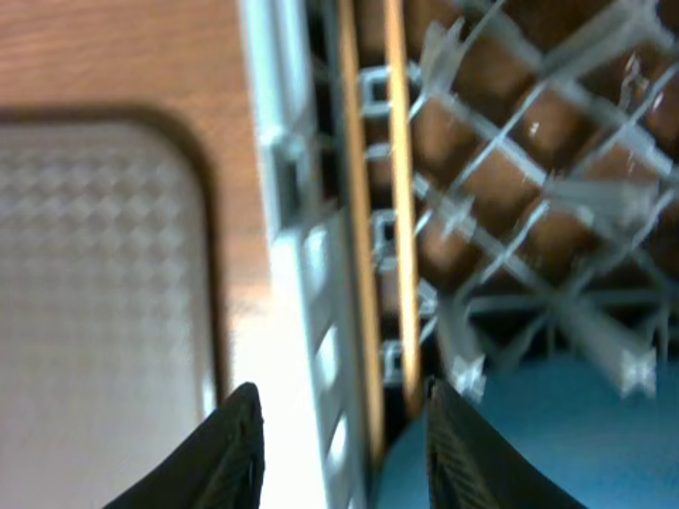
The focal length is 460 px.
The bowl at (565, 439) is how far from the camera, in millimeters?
147 mm
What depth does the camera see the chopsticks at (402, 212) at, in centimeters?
21 cm
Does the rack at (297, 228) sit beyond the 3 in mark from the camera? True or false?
true
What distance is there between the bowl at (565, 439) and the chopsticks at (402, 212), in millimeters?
112 mm
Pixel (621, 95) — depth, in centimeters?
21 cm
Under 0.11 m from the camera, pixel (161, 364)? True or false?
false
